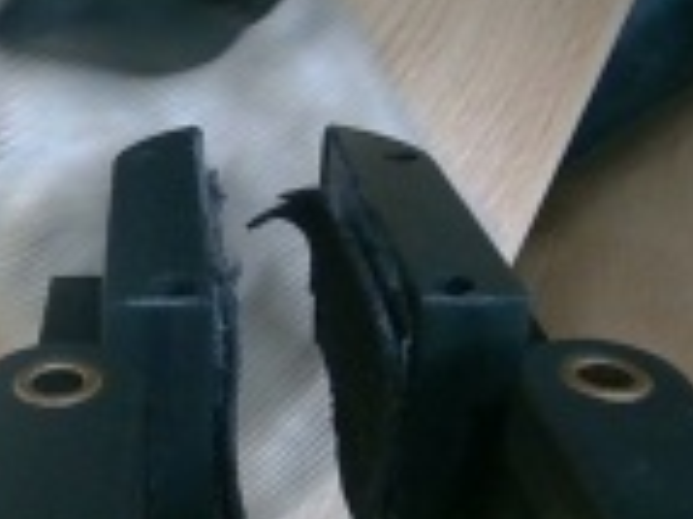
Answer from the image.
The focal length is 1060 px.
(1) Looking at this photo, what's the depth of pixel [196, 409]? Measure in centimeters. Tell me briefly.
Solution: It's about 6.8 centimeters away.
(2) Can you tell me whether pixel [7, 50] or pixel [569, 99] is closer to the camera? Tell me briefly.
Solution: Pixel [7, 50] is in front.
(3) Give an estimate of the distance between pixel [196, 409] and pixel [559, 249]. Measure in centimeters. Tell me briefly.
Solution: approx 14.3 centimeters
(4) What's the camera's distance to pixel [394, 109]? Measure in centimeters. Tell me briefly.
Solution: The camera is 14.9 centimeters from pixel [394, 109].
(5) Work out how far pixel [26, 181] is from the camera's viewpoint. Measure in centimeters. Tell me briefly.
Solution: Around 11.1 centimeters.
(6) need distance pixel [569, 99] to pixel [191, 419]
Measure in centimeters. Tell me briefly.
Solution: About 11.5 centimeters.
(7) Can you estimate how far pixel [26, 181] is from pixel [394, 109]? Measure in centimeters. Tell me briefly.
Solution: Just about 5.7 centimeters.
